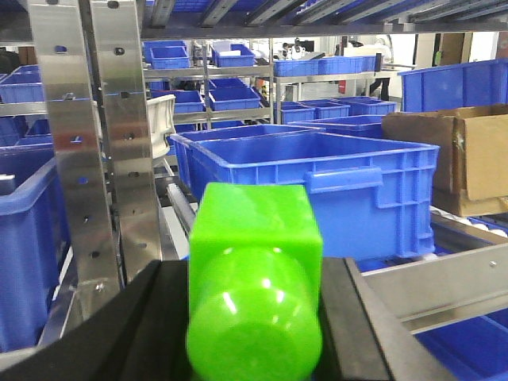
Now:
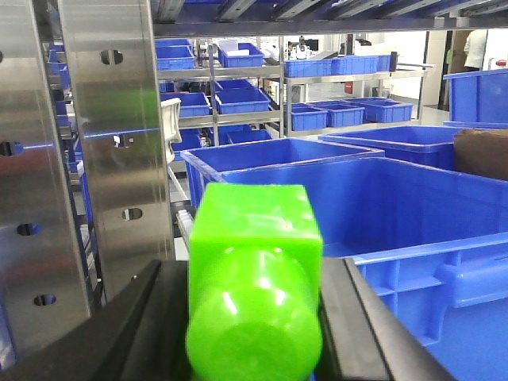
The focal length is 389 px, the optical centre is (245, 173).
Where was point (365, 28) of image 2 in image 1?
[325, 33]
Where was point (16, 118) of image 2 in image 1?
[67, 80]
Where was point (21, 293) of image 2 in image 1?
[67, 174]
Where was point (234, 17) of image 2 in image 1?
[213, 23]
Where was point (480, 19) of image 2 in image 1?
[424, 24]
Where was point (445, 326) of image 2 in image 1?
hidden
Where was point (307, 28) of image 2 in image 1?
[275, 32]
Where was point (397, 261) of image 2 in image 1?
[272, 165]
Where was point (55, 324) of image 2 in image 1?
[84, 193]
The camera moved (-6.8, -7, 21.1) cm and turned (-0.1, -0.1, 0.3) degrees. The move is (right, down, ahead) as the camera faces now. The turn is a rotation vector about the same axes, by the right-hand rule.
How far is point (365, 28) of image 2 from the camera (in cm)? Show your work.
Same point in image 1: (325, 33)
Lens distortion: small
With the camera's turn undone = (325, 33) rotated by (0.1, 0.1, -0.3) degrees = (325, 32)
Shift in x = 325 - 365 = -40 px
Pixels from centre = 325 - 245 = 80 px
Depth = (focal length × move right - pixels from centre × move ahead) / shift = (389 × (-6.8) - 80 × 21.1) / (-40) = (-2645.2 - 1688) / (-40) = -4333.2 / (-40) = 108.3 cm
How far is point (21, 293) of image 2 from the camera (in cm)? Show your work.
Same point in image 1: (67, 174)
Lens distortion: small
With the camera's turn undone = (67, 174) rotated by (0.1, 0.1, -0.3) degrees = (68, 174)
Shift in y = 174 - 293 = -119 px
Pixels from centre = 174 - 173 = 1 px
Depth = (focal length × move down - pixels from centre × move ahead) / shift = (389 × (-7) - 1 × 21.1) / (-119) = (-2723 - 21.1) / (-119) = -2744.1 / (-119) = 23.1 cm
